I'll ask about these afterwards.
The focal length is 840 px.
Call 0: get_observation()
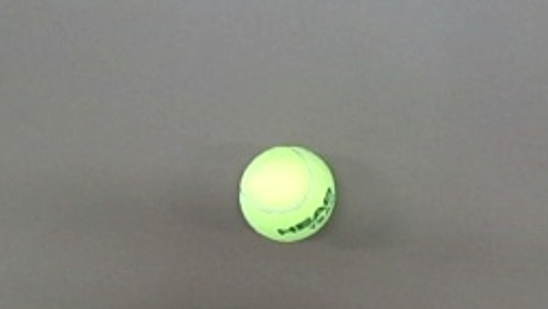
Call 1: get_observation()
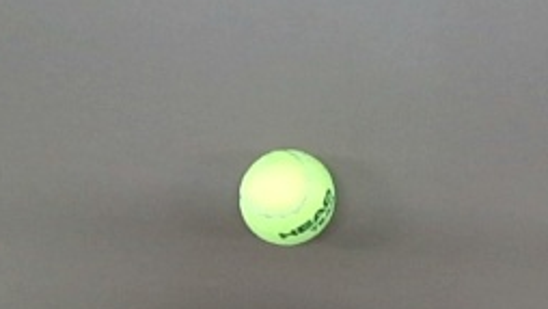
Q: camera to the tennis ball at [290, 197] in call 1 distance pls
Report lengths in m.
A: The depth of the tennis ball at [290, 197] in call 1 is 0.562 m.
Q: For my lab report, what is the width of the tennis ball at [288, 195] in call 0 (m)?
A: The real-world width of the tennis ball at [288, 195] in call 0 is close to 0.065 m.
